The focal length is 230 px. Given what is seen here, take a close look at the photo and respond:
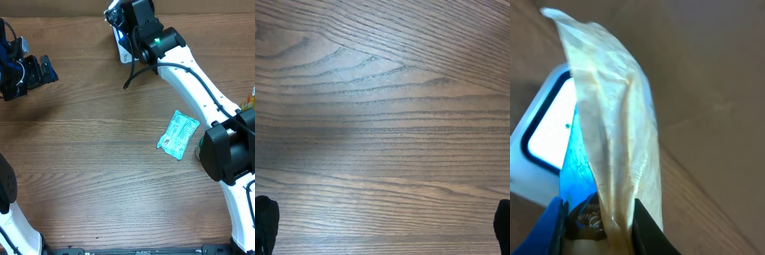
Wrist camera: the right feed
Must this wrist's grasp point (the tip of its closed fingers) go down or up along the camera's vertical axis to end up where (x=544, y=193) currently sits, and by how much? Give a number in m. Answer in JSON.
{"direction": "down", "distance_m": 0.024}

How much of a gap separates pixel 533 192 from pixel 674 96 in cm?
18.8

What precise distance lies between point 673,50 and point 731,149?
5.59 inches

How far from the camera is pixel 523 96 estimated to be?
24.1 centimetres

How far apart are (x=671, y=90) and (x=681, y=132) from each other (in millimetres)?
66

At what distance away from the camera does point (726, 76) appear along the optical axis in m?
0.234

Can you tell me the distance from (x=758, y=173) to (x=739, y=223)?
0.473ft

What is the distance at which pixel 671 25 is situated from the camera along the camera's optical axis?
22.4 cm

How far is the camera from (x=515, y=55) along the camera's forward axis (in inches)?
9.69

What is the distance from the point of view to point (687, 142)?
32.7cm

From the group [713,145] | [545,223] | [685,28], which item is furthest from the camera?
[713,145]

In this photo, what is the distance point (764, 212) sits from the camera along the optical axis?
13.83 inches

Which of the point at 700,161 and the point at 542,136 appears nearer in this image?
the point at 542,136

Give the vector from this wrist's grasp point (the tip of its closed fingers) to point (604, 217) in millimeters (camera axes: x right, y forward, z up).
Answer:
(3, -17, 4)

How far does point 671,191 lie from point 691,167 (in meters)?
0.051

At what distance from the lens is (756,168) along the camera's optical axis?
0.299m

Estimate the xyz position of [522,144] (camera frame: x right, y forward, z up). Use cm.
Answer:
(-8.9, 16.8, -1.4)

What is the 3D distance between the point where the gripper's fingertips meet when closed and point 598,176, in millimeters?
21

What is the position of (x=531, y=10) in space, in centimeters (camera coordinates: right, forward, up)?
(-13.3, 27.2, 14.8)

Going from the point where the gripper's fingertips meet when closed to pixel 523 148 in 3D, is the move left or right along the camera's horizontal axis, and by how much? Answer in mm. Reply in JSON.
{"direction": "left", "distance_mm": 74}

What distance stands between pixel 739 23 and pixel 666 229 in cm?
25.5

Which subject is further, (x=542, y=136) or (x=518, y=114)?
(x=518, y=114)

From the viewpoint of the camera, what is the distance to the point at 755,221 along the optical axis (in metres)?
0.378

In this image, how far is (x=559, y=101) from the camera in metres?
0.180

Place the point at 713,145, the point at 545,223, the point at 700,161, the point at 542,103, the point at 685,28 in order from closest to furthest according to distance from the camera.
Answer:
the point at 545,223 < the point at 542,103 < the point at 685,28 < the point at 713,145 < the point at 700,161

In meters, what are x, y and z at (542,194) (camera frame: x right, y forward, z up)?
(-0.084, 0.194, -0.060)

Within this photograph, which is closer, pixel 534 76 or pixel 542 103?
pixel 542 103
